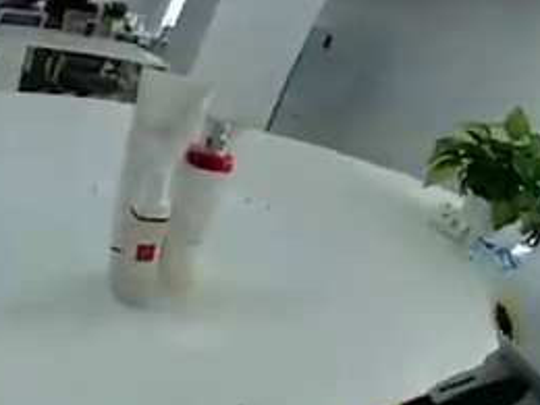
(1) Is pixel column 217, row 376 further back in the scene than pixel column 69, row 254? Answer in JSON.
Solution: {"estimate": false}
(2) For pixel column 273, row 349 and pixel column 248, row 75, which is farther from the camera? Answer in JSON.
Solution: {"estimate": "pixel column 248, row 75"}
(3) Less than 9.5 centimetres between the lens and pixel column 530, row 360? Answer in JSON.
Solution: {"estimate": false}
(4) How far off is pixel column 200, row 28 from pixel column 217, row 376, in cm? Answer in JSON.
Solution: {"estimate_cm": 271.9}
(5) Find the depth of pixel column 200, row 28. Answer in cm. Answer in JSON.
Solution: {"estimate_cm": 267.1}
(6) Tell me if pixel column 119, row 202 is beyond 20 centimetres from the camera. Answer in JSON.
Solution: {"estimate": true}
